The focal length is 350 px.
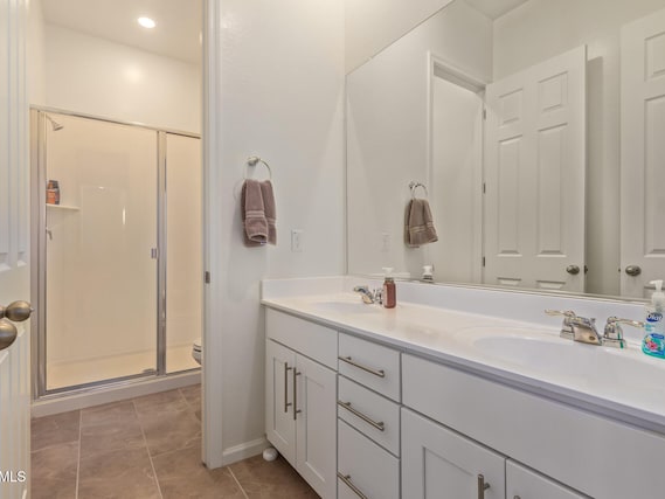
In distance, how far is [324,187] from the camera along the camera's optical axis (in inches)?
79.6

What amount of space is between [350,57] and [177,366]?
257cm

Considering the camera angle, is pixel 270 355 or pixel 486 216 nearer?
pixel 486 216

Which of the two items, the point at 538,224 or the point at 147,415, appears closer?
the point at 538,224

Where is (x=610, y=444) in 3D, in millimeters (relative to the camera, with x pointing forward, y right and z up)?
(614, 469, -330)

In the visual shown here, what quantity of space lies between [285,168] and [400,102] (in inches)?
27.0

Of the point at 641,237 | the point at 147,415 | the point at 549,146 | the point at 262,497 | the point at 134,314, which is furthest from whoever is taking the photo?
the point at 134,314

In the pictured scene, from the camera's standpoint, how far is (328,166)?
6.70 ft

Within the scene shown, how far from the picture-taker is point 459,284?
149 centimetres

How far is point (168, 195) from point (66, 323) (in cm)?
128

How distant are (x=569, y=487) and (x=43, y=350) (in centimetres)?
279

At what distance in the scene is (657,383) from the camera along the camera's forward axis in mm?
810

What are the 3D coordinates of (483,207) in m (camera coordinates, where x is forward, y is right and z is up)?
(1.41, 0.59, 0.17)

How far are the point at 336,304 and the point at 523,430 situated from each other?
42.9 inches

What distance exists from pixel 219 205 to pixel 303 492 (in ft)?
4.36

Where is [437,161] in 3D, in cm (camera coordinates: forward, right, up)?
(160, 47, 40)

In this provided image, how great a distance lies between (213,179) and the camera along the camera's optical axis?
5.36 ft

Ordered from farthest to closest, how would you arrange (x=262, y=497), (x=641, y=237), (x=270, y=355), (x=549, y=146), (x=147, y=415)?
(x=147, y=415) → (x=270, y=355) → (x=262, y=497) → (x=549, y=146) → (x=641, y=237)

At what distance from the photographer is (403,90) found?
1.80 metres

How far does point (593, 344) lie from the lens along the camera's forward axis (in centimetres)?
97

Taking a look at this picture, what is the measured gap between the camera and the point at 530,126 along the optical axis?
4.18 ft

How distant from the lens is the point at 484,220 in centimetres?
141

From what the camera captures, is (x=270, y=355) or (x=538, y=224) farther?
(x=270, y=355)
